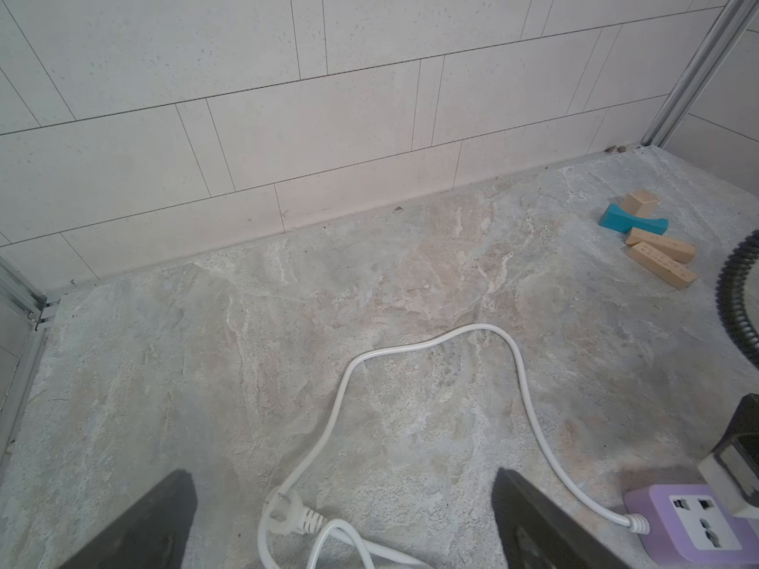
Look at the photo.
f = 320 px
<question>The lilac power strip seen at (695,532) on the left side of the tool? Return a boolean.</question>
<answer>false</answer>
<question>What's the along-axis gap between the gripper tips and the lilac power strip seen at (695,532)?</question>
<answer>8.5 cm</answer>
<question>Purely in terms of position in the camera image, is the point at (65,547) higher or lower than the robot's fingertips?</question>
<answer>lower</answer>
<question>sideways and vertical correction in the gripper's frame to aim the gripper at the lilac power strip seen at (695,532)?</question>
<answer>27.9 cm right; 18.1 cm down</answer>
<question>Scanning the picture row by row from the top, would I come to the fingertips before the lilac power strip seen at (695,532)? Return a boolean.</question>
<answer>true</answer>
